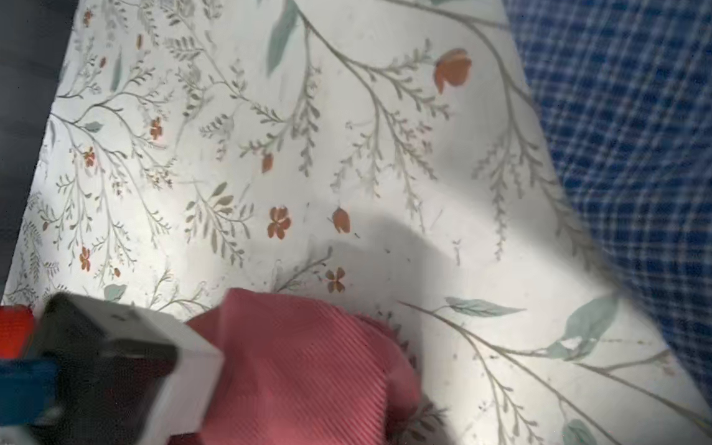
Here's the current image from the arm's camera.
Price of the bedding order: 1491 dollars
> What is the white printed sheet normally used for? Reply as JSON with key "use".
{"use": "covering a surface such as a bed or table"}
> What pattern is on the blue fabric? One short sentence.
The blue fabric has a checked pattern with pale lines.
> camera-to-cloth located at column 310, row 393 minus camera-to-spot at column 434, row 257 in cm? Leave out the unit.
-4.2
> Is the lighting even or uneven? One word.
Uneven
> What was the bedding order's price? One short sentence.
The bedding order's price was 1491 dollars.
